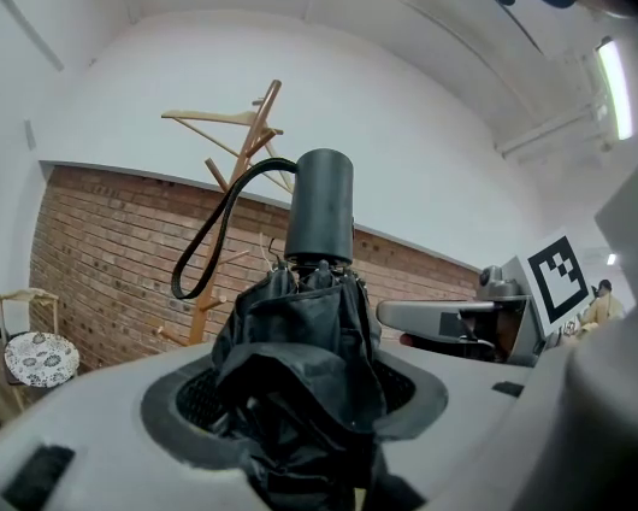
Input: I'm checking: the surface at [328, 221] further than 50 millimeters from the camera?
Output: Yes
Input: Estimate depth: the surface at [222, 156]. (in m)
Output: Approximately 0.661 meters
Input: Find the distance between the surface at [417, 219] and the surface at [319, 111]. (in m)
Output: Approximately 0.777 meters
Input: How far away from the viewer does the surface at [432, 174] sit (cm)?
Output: Approximately 100.0 centimeters
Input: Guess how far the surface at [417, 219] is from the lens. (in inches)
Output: Approximately 36.8 inches
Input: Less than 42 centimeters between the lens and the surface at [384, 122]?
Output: No
